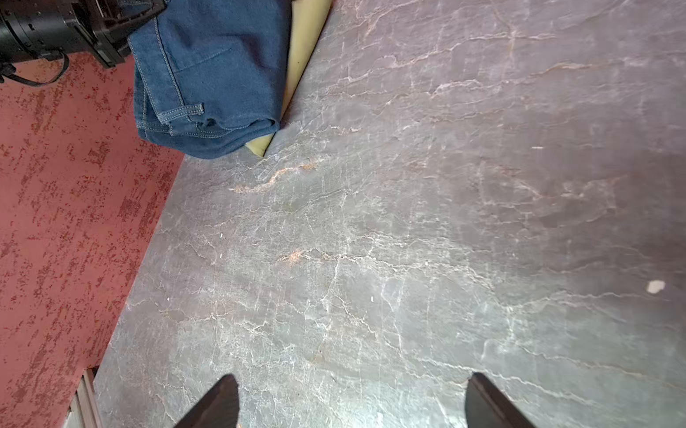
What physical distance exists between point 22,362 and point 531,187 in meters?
0.800

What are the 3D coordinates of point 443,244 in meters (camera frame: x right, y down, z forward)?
(0.077, 0.022, 0.224)

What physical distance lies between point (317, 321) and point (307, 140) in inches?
7.82

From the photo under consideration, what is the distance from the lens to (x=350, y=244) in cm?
27.8

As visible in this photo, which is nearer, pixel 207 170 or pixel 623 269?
pixel 623 269

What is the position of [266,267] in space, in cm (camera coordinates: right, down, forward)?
(-8.8, 5.8, 34.1)

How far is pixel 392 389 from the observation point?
0.703 feet

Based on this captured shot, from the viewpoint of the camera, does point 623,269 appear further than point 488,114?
No

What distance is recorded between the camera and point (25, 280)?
50.2 centimetres

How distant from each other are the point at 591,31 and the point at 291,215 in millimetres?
293

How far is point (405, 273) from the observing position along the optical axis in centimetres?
23.6

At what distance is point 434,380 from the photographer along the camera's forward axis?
0.199 metres

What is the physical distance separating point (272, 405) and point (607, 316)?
0.271 meters

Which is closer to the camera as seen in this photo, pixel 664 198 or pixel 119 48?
pixel 664 198

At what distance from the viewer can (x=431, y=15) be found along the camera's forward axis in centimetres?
30.0

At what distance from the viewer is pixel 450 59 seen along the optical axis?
10.64 inches

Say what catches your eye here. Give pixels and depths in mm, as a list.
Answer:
- dark blue denim skirt (213, 57): 399 mm
- olive-green skirt (308, 35): 402 mm

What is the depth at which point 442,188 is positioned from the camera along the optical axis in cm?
23.8
